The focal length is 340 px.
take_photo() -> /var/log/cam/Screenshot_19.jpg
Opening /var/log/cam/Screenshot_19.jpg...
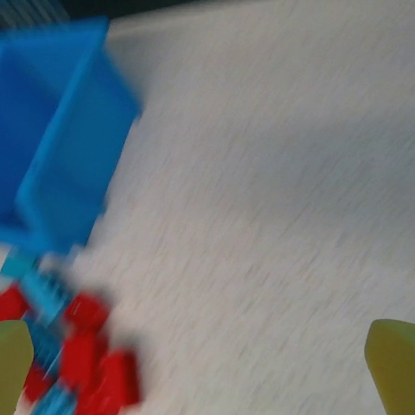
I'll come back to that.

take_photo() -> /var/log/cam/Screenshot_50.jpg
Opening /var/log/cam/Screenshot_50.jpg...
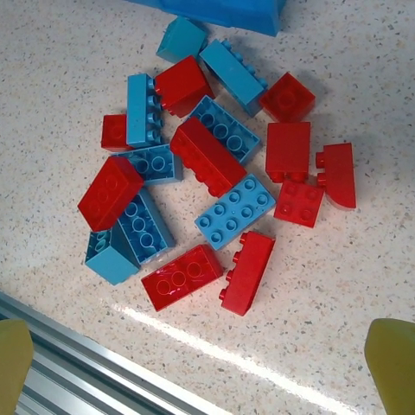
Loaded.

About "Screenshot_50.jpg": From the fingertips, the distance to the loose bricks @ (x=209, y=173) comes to 19.5 cm.
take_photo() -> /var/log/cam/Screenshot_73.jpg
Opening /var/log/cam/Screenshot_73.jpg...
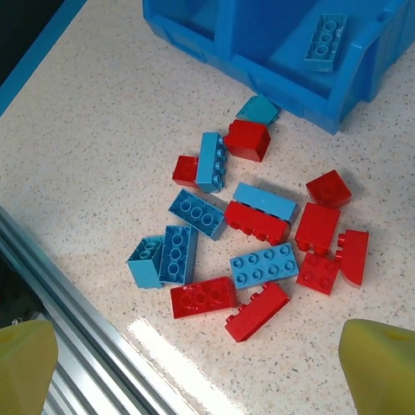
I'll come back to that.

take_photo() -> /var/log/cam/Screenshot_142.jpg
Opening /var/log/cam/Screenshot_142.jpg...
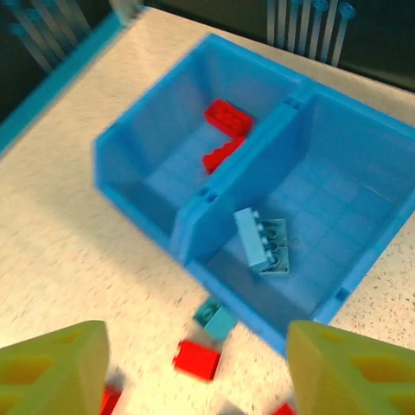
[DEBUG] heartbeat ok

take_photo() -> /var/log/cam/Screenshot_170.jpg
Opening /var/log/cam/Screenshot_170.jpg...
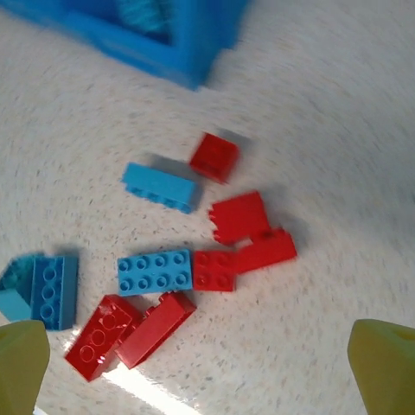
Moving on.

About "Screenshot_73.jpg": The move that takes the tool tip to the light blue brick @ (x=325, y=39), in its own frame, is 15.1 cm to the right, 7.8 cm up and 37.0 cm forward.
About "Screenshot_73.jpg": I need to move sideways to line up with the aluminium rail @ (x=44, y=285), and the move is 20.3 cm to the left.
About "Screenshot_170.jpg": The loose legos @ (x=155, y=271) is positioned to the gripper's left.
